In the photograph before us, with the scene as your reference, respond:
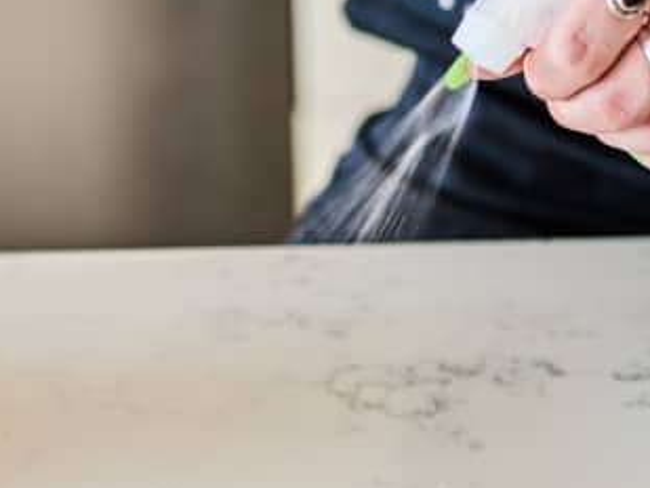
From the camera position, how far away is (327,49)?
1746 millimetres

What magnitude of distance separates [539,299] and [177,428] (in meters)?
0.19

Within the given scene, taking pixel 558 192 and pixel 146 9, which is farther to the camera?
pixel 146 9

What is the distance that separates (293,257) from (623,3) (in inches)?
12.3

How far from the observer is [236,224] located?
1834 millimetres

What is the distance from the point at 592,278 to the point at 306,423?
0.62ft

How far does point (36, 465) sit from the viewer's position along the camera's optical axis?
63 cm

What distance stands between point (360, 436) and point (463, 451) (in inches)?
1.5

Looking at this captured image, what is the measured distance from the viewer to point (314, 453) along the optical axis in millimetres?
636

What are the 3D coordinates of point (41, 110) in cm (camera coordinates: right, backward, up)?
(-29, -179, 14)

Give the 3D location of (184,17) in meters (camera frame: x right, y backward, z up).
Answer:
(-0.14, -1.74, 0.22)

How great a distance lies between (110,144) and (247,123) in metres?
0.14

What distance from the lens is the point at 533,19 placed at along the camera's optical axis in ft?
1.82

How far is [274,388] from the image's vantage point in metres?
0.69

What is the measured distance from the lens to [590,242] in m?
0.84

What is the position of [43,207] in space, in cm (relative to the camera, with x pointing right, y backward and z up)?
(-30, -184, 4)

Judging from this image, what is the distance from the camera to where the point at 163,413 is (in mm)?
670

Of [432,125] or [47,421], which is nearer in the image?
[47,421]

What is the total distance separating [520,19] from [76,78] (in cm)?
126

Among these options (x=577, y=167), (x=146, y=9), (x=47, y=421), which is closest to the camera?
(x=47, y=421)

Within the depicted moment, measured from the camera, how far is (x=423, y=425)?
0.66 metres

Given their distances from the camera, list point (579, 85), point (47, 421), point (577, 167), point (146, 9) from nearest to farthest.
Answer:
point (579, 85), point (47, 421), point (577, 167), point (146, 9)

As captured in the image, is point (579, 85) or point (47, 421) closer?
point (579, 85)
